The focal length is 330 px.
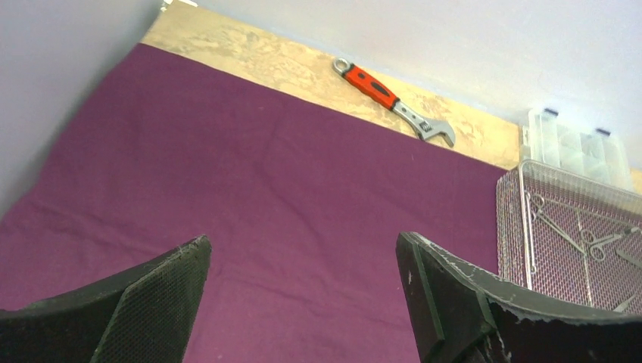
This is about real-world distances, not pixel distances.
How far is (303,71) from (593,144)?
56.1 cm

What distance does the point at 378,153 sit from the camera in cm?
52.8

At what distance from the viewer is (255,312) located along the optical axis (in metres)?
0.395

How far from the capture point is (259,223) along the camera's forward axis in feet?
1.440

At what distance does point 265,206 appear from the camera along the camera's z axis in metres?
0.450

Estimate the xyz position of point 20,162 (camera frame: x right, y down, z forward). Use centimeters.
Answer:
(-37.2, -2.6, 39.1)

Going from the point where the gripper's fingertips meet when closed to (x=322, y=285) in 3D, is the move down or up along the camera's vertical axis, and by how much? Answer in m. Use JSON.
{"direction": "down", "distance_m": 0.108}

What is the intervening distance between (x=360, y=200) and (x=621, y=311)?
0.458 m

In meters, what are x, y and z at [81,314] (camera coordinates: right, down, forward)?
(-0.050, 0.026, 0.065)

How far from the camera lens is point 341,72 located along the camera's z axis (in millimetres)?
571

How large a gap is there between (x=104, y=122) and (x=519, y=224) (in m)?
0.604

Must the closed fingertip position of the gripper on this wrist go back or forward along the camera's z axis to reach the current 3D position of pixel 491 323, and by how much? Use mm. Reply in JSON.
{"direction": "back", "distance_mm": 79}

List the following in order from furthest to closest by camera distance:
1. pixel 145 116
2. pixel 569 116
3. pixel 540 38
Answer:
pixel 569 116, pixel 540 38, pixel 145 116

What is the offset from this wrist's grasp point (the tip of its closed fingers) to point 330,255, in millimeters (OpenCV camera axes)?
(14, 73, 296)

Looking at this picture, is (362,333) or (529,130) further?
(529,130)

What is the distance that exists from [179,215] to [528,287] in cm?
46.4

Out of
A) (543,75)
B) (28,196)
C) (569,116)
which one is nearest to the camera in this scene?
(28,196)

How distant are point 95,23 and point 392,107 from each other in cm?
45.5

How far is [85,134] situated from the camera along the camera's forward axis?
0.429 m

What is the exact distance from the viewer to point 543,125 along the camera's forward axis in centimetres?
59.8

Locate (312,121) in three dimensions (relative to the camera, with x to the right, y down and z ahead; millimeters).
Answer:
(-22, -101, 522)

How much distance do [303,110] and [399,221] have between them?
23.0 centimetres

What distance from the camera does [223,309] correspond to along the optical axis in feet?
1.275

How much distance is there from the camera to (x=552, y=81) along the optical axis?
55.8cm

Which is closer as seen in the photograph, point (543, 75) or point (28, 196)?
point (28, 196)

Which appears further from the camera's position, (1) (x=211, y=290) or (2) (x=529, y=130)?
(2) (x=529, y=130)

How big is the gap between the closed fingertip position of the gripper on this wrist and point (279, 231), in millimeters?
301
